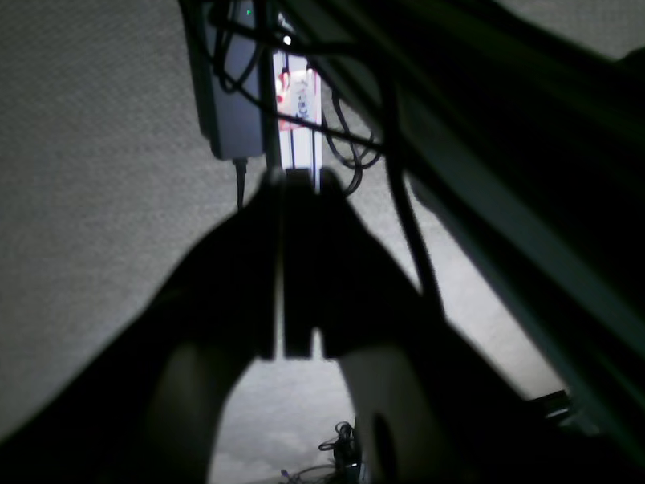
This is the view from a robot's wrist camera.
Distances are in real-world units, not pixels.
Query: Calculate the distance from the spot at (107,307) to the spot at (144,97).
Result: I get 445 mm.
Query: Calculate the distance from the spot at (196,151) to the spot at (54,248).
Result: I get 315 mm.
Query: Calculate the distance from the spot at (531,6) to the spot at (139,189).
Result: I get 676 mm.
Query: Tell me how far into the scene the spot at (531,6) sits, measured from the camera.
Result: Estimated at 668 mm.
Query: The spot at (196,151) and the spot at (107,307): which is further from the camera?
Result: My answer is the spot at (107,307).
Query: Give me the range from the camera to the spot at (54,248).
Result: 747 mm.
